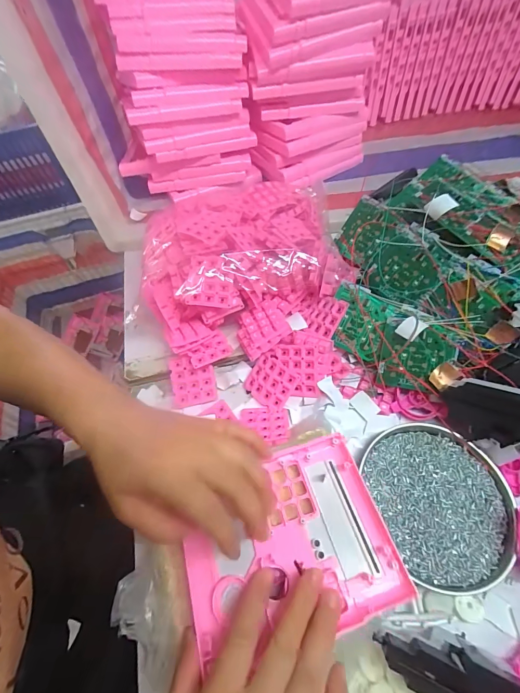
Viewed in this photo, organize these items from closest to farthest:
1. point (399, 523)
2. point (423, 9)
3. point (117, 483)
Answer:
point (117, 483) < point (399, 523) < point (423, 9)

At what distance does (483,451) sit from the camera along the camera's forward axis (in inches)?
12.11

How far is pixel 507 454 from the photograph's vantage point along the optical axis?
29.9 cm

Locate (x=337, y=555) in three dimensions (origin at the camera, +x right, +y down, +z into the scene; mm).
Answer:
(64, 172, 266)

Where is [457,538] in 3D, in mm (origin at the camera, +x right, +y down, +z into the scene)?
(173, 168, 283)

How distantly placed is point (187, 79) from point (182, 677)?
62.6cm

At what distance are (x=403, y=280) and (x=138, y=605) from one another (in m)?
0.409

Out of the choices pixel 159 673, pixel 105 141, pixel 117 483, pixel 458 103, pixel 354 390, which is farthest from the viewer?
pixel 458 103

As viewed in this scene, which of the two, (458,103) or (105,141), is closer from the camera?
(105,141)

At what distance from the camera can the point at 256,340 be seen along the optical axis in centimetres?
36.8

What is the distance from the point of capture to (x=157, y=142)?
46.6 cm

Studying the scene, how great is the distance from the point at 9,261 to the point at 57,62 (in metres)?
0.955

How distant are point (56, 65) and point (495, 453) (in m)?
0.619

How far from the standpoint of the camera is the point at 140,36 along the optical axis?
40.3 centimetres

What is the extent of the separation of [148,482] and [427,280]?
345 millimetres

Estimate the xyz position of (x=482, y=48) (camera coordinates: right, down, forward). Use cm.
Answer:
(39.3, -52.6, 57.0)

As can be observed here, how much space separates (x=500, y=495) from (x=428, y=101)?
71.2cm

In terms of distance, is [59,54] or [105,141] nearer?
[59,54]

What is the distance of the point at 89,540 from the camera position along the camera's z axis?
0.364m

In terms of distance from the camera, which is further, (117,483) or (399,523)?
(399,523)

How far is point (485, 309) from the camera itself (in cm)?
34.1

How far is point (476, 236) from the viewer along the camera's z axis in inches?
14.28

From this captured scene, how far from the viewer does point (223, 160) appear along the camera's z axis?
1.714 feet
